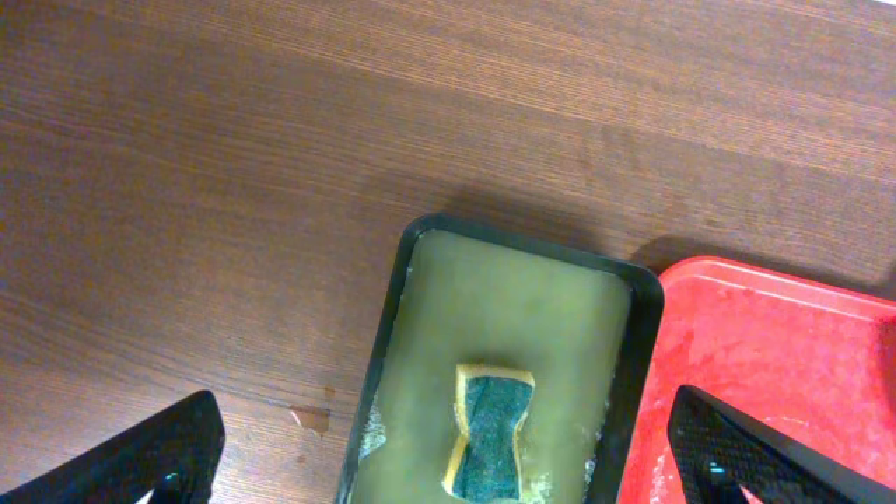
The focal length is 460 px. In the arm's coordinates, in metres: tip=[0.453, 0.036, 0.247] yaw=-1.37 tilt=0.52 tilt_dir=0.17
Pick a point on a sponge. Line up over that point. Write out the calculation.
Sponge: at (496, 389)
Going straight down, the gripper lands at: (440, 319)
Gap right in the image ≈ 0.039 m
Gap up in the image ≈ -0.047 m
Image right, in the arm's axes = (cos(yaw), sin(yaw)) = (cos(-1.37), sin(-1.37)) = (0.199, -0.980)
Image up, in the arm's axes = (-sin(yaw), cos(yaw)) = (0.980, 0.199)
Move = gap right · image right + gap up · image up = 0.039 · (0.199, -0.980) + (-0.047) · (0.980, 0.199) = (-0.038, -0.048) m
Target = tip + move = (0.453, 0.036) + (-0.038, -0.048) = (0.415, -0.012) m
Length of the move = √((-0.038)² + (-0.048)²) = 0.061 m
Lined up before moving (within 0.02 m)? 0.061 ≥ 0.02, so no
